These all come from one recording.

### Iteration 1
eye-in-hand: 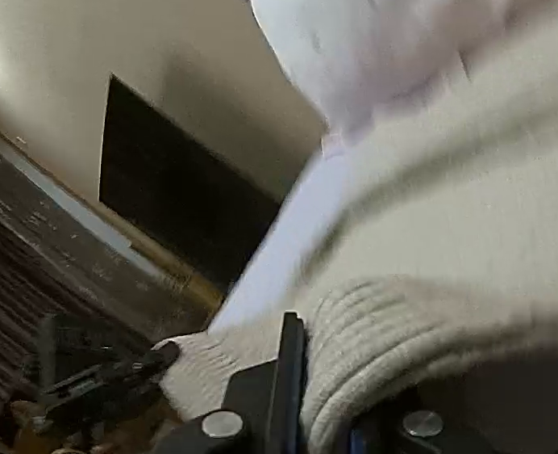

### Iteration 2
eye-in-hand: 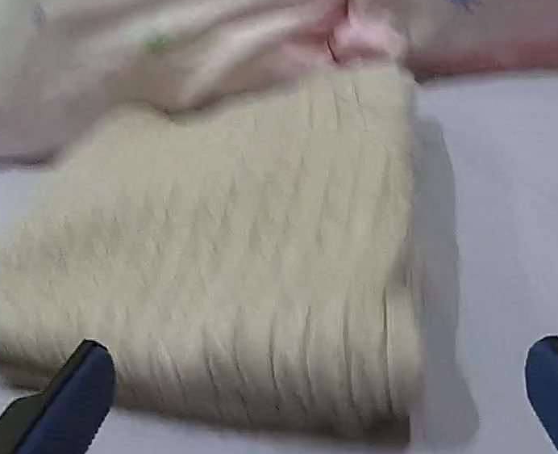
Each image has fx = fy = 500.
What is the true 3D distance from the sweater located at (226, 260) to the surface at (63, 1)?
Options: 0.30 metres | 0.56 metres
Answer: 0.30 metres
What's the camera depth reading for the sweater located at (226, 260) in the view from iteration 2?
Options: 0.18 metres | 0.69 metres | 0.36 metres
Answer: 0.18 metres
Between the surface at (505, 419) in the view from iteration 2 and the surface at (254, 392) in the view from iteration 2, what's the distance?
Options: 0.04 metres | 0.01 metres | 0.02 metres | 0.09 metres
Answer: 0.09 metres
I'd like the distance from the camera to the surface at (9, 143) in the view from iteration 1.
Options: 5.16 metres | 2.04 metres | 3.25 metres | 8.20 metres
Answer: 3.25 metres
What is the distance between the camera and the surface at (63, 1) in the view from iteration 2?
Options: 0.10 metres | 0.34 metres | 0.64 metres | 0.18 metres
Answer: 0.34 metres
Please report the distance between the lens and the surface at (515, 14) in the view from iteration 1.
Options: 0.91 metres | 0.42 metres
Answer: 0.42 metres
